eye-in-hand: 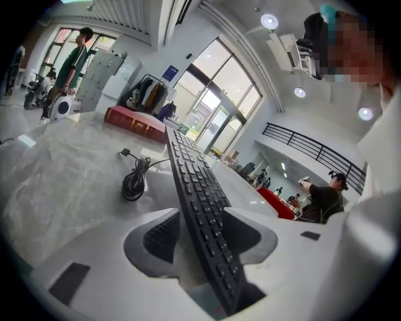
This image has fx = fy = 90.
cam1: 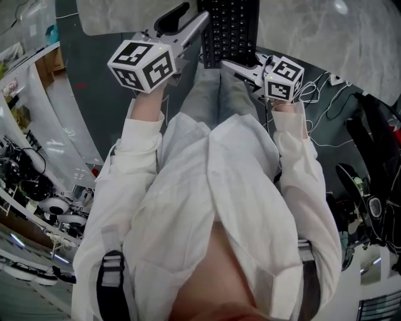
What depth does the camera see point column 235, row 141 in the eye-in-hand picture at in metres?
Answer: Approximately 4.5 metres
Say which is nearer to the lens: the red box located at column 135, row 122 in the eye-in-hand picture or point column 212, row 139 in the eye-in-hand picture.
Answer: The red box located at column 135, row 122 in the eye-in-hand picture
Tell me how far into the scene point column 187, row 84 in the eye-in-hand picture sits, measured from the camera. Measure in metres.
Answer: Approximately 2.8 metres
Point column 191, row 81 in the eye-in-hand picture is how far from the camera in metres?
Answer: Approximately 2.7 metres
